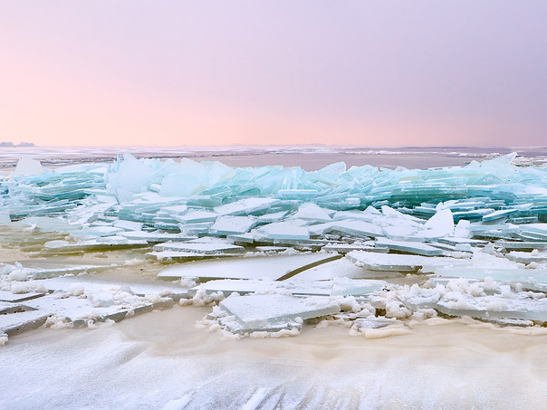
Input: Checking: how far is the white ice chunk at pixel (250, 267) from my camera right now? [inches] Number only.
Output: 156.6
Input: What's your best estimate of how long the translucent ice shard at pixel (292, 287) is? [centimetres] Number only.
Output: 108.5
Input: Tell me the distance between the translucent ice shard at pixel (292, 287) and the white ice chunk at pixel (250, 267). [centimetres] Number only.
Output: 61.5
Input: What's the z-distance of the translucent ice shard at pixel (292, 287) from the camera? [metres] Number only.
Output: 3.470
